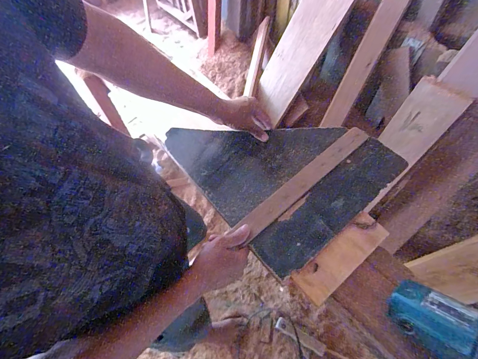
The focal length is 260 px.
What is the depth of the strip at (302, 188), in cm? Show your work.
Opposite edges: (249, 227), (363, 131)
Physical span ≈ 30.5 cm
Apparent span = √((363 - 249)² + (227 - 131)²) = 149 px
Distance from the camera = focal length × physical span / apparent span = 260 × 30.5 / 149 = 53.2 cm
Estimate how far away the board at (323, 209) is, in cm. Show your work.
Opposite edges: (170, 127), (303, 267)
Physical span ≈ 41.6 cm
Apparent span = √((303 - 170)² + (267 - 127)²) = 193 px
Distance from the camera = focal length × physical span / apparent span = 260 × 41.6 / 193 = 56.0 cm
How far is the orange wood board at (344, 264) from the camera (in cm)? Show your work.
Opposite edges: (375, 220), (303, 293)
Physical span ≈ 18.1 cm
Apparent span = √((375 - 303)² + (293 - 220)²) = 103 px
Distance from the camera = focal length × physical span / apparent span = 260 × 18.1 / 103 = 45.7 cm
